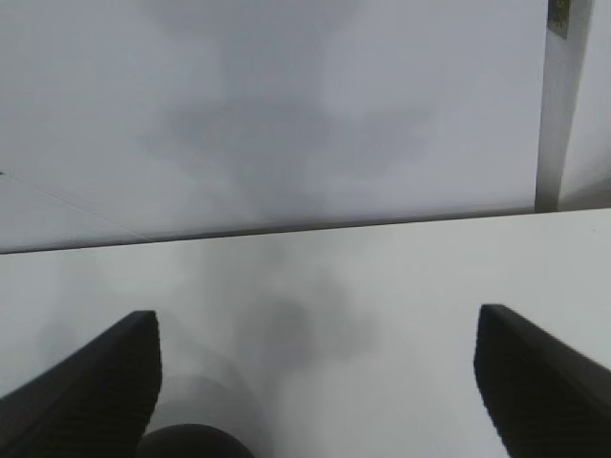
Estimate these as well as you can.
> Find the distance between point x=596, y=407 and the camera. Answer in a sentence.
Relative to the camera, point x=596, y=407 sits at a depth of 7.4 cm.
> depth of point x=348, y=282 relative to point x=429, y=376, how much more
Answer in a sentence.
Along the optical axis, point x=348, y=282 lies beyond point x=429, y=376 by 6.7 cm.
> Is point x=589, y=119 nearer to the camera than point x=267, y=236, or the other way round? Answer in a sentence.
Between point x=267, y=236 and point x=589, y=119, the one more in the foreground is point x=589, y=119.
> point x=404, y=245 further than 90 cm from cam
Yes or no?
no
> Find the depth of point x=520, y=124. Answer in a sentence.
The depth of point x=520, y=124 is 43.8 cm.
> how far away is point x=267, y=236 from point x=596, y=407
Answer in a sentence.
A straight line from point x=596, y=407 to point x=267, y=236 would be 47.3 cm long.
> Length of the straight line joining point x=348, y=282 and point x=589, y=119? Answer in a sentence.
The 3D distance between point x=348, y=282 and point x=589, y=119 comes to 26.1 cm.
